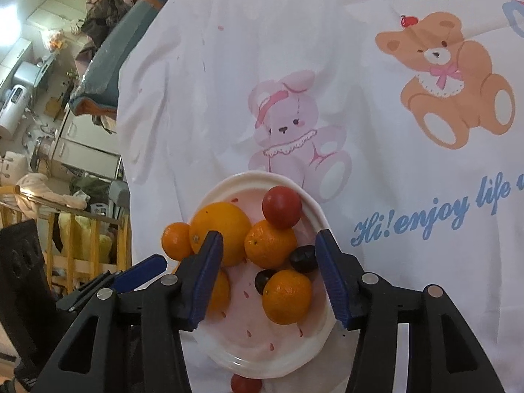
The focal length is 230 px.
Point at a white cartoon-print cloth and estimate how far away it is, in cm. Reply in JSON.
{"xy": [400, 73], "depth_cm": 15.1}
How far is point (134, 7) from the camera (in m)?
0.471
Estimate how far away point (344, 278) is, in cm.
8.1
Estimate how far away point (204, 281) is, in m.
0.085
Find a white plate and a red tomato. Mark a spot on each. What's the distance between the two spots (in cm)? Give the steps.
White plate: at (243, 340), depth ≈ 18.9 cm
Red tomato: at (282, 204), depth ≈ 16.9 cm
Difference across the image ≈ 14.8 cm
Depth difference = 18.9 − 16.9 = 2.0 cm
Distance = √(difference across the image² + depth difference²) = √(14.8² + 2.0²) = 14.9 cm
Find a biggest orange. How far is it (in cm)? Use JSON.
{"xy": [224, 218], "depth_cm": 20.1}
